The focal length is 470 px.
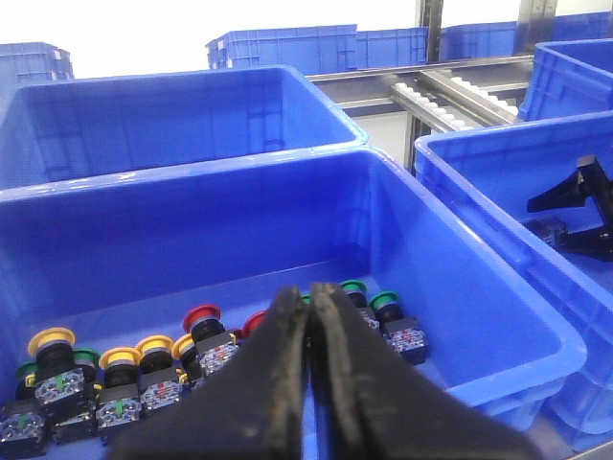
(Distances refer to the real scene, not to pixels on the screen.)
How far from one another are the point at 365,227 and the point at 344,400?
20.19 inches

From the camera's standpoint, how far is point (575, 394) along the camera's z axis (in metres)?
0.39

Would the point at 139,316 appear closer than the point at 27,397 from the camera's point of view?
No

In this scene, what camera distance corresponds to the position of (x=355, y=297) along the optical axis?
0.52 metres

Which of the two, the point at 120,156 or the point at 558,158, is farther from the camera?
the point at 120,156

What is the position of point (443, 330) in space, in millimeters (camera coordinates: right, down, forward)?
(131, 116, 452)

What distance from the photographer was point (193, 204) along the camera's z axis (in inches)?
19.57

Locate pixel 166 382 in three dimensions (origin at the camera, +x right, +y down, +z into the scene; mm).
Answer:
(-126, 156, 423)

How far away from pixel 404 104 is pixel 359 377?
1.20 meters

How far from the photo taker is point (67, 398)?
380mm

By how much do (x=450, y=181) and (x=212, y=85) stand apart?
1.438 feet

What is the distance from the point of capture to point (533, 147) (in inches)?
24.54

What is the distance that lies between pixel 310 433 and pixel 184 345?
0.25 m

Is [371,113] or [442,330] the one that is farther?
[371,113]

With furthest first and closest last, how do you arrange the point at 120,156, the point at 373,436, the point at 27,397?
the point at 120,156
the point at 27,397
the point at 373,436

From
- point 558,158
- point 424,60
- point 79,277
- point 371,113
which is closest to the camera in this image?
point 79,277

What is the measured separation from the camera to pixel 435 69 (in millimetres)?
1296

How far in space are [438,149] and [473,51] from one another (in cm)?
158.6

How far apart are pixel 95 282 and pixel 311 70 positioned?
3.958 feet

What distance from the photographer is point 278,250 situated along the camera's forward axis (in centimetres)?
57.3

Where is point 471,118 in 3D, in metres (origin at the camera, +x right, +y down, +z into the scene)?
(0.385, -0.211, 1.104)

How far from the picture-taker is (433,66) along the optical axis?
1.31 meters

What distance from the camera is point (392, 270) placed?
535 mm
